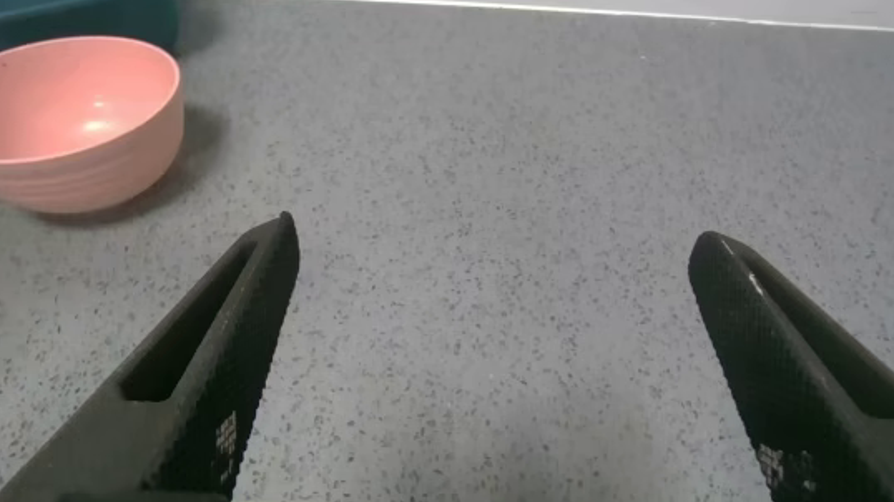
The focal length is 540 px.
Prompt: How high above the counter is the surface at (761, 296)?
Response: 17.6 centimeters.

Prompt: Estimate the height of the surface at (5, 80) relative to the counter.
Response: 6.0 centimeters.

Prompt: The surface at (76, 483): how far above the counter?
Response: 18.3 centimeters.

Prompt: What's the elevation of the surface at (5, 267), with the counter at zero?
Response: 0.0 centimeters.

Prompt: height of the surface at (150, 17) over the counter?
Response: 5.1 centimeters.

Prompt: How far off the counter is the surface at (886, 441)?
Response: 18.3 centimeters.

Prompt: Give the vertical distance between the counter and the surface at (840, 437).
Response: 18.0 centimeters.

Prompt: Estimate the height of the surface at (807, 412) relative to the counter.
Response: 17.5 centimeters.

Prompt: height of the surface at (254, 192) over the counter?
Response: 0.0 centimeters.

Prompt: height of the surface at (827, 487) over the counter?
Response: 17.3 centimeters.

